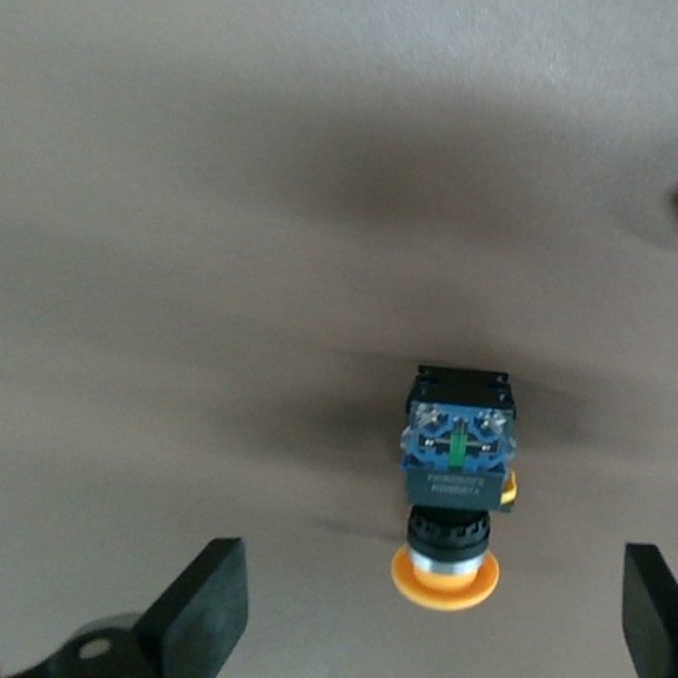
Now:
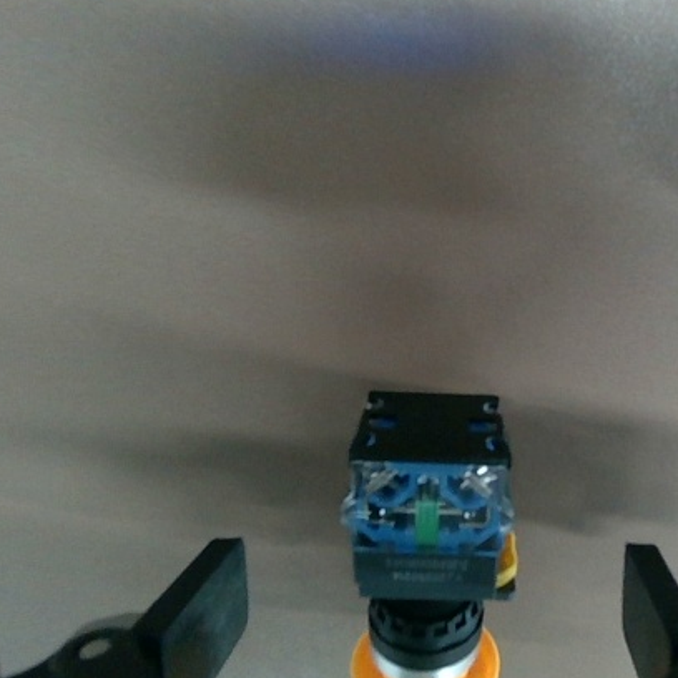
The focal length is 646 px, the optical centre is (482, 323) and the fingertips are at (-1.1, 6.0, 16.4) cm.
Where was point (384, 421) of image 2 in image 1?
[430, 382]
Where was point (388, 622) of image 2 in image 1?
[423, 526]
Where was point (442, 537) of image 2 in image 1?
[467, 461]
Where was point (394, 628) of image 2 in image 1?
[428, 531]
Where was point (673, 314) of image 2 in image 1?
[629, 320]
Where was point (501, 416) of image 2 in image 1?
[509, 384]
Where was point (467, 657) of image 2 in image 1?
[478, 557]
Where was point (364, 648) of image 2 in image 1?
[403, 551]
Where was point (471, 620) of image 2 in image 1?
[481, 530]
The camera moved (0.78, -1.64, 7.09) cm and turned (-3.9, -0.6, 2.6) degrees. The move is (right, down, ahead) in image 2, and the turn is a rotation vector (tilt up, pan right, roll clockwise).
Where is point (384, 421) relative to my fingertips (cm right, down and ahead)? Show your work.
Same point in image 1: (430, 382)
Lens distortion: small
Without the rotation = (430, 382) rotated by (3.9, 0.6, -2.6) degrees = (439, 340)
Parallax in y = 340 − 421 = -81 px
Pixels from centre = 340 − 323 = 17 px
Depth = (focal length × move down − pixels from centre × move ahead) / parallax = (646 × (-1.64) − 17 × 7.09) / (-81) = (-1059.44 − 120.53) / (-81) = -1179.97 / (-81) = 14.6 cm
Right of the camera = (x − centre x) × depth / focal length = (384 − 482) × 14.6 / 646 = -2.2 cm
Down from the camera = (y − centre y) × depth / focal length = (421 − 323) × 14.6 / 646 = 2.2 cm
Offset = (right, down, depth) − fingertips = (-2.2, 2.2, 14.6) − (-1.1, 6.0, 16.4) = (-1.1, -3.8, -1.8) cm
Between the fingers? no
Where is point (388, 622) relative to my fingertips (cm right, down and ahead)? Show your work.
Same point in image 1: (423, 526)
Lens distortion: small
Without the rotation = (423, 526) rotated by (3.9, 0.6, -2.6) degrees = (439, 481)
Parallax in y = 481 − 622 = -141 px
Pixels from centre = 481 − 323 = 158 px
Depth = (focal length × move down − pixels from centre × move ahead) / parallax = (646 × (-1.64) − 158 × 7.09) / (-141) = (-1059.44 − 1120.22) / (-141) = -2179.66 / (-141) = 15.5 cm
Right of the camera = (x − centre x) × depth / focal length = (388 − 482) × 15.5 / 646 = -2.3 cm
Down from the camera = (y − centre y) × depth / focal length = (622 − 323) × 15.5 / 646 = 7.2 cm
Offset = (right, down, depth) − fingertips = (-2.3, 7.2, 15.5) − (-1.1, 6.0, 16.4) = (-1.2, 1.2, -0.9) cm
Between the fingers? maybe
